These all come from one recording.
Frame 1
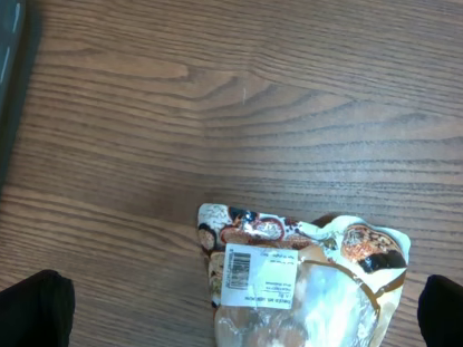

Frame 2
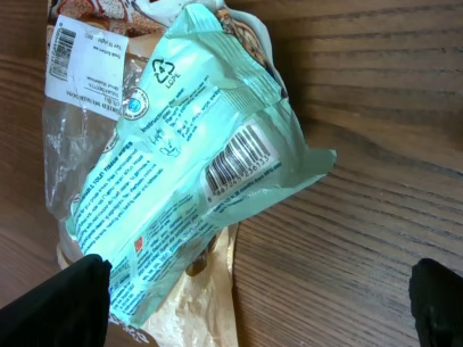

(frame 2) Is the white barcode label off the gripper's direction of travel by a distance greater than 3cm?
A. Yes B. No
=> B
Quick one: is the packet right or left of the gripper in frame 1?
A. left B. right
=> B
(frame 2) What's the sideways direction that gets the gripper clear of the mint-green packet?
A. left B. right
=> B
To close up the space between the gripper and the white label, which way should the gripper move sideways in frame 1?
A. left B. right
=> B
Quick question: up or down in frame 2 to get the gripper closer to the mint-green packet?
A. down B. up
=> B
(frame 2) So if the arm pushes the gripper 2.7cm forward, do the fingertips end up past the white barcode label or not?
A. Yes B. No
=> B
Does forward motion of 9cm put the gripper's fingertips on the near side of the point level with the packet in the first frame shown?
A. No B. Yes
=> B
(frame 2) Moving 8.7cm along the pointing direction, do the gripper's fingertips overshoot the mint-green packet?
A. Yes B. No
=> A
